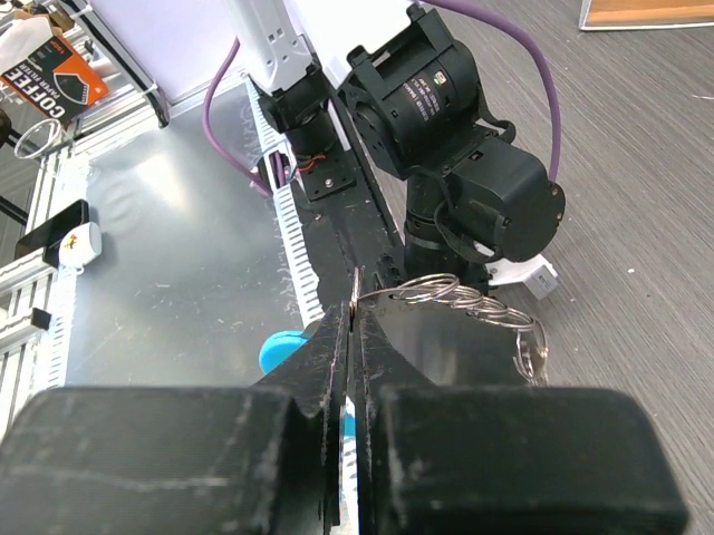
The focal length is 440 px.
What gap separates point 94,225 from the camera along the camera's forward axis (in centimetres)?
68.2

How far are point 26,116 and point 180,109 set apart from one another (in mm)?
1233

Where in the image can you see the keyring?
[446,294]

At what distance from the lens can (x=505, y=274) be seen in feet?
1.25

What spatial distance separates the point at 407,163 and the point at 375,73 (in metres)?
0.06

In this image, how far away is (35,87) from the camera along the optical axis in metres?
0.86

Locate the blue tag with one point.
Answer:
[286, 349]

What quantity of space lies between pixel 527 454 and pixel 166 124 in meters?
0.89

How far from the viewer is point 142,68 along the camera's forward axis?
0.76m

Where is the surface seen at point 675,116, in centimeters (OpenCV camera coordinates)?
(35.1, -16.7, 47.9)

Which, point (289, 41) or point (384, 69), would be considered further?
point (289, 41)

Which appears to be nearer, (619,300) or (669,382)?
(669,382)

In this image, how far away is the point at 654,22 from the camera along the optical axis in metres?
0.55

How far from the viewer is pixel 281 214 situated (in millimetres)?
591

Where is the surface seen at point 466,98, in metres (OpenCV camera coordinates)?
(0.069, -0.107, 0.277)

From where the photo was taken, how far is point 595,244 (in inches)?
17.17

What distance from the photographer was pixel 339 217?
0.56m

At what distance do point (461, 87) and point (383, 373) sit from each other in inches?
9.18

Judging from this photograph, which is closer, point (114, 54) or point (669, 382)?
point (669, 382)
